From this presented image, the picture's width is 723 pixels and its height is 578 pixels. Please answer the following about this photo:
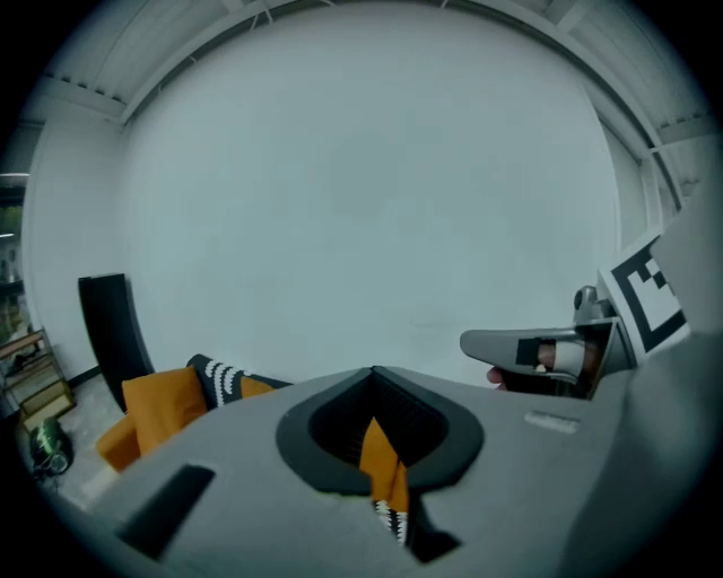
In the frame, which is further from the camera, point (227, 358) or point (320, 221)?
point (227, 358)

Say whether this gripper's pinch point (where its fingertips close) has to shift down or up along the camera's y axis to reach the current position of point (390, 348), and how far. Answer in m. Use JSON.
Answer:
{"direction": "down", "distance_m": 0.138}

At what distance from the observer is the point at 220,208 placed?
1.573 ft

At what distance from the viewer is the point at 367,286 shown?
0.483 meters

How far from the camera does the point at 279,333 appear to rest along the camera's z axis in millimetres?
542

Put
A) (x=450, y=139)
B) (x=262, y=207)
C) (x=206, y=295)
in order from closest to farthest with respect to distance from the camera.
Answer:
1. (x=450, y=139)
2. (x=262, y=207)
3. (x=206, y=295)

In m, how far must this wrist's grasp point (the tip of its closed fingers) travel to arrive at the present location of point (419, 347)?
0.447

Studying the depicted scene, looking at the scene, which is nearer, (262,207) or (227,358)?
(262,207)

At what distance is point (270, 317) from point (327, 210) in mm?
396

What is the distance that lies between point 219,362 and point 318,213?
28.71 inches

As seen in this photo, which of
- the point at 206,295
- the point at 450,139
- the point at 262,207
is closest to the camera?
the point at 450,139

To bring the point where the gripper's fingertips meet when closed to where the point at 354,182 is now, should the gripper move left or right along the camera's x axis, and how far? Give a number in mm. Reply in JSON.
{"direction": "left", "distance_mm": 39}

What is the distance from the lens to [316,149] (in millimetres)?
416

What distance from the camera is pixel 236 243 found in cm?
49.8

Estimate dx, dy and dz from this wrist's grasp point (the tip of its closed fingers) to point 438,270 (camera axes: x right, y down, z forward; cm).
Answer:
(19.8, -10.1, 34.4)

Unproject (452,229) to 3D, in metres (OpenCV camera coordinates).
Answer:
(0.240, -0.159, 0.428)

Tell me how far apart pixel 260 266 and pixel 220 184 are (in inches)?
14.65

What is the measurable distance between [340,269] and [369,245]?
107 mm

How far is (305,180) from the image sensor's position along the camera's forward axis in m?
0.438

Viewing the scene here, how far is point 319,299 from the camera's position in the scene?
506 mm

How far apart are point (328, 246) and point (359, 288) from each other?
0.150 meters

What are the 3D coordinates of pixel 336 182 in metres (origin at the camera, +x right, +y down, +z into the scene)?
(-0.082, -0.296, 0.433)

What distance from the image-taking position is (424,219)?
431 millimetres

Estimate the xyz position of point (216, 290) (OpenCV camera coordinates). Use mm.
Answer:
(-581, 13, 542)

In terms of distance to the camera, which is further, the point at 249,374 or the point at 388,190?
the point at 249,374

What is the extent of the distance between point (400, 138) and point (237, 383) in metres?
1.013

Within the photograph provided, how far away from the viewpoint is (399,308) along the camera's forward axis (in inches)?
19.19
